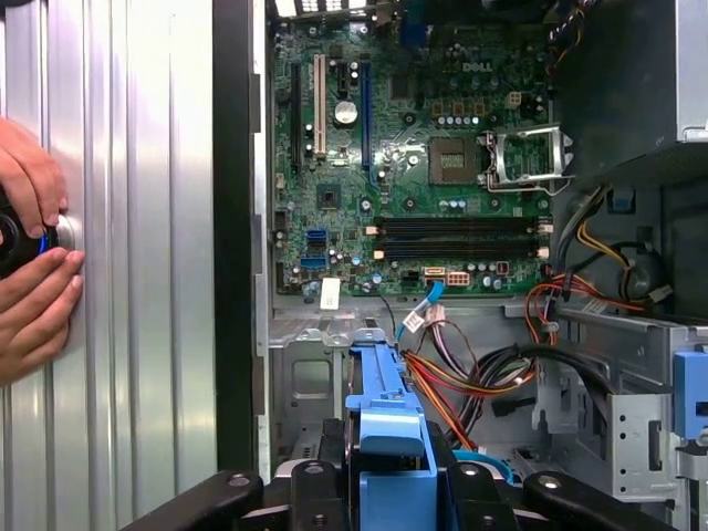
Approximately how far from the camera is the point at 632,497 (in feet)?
0.792

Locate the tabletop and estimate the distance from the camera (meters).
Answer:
(133,277), 0.402 meters

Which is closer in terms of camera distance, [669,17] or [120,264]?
[669,17]

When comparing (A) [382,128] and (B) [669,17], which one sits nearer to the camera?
(B) [669,17]

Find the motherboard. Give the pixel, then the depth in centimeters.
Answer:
(409, 166), 38.4 centimeters

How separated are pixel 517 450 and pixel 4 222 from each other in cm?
47.7

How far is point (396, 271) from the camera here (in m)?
0.382

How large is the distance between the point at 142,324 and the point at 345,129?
257 millimetres

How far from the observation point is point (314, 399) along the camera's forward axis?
1.310ft

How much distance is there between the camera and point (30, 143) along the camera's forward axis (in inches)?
14.85

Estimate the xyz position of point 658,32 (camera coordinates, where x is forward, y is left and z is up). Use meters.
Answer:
(0.259, -0.182, 0.143)

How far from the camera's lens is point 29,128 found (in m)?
0.397

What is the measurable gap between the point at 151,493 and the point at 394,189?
360 millimetres

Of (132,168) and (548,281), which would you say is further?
(132,168)

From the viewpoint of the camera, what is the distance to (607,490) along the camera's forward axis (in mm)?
248

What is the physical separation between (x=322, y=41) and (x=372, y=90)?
0.061 metres

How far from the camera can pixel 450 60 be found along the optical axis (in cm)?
38.3

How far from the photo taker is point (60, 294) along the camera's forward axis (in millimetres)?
385

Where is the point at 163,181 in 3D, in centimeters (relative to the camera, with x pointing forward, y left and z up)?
(40.2, 17.6, 8.3)

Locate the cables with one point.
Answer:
(459,387)
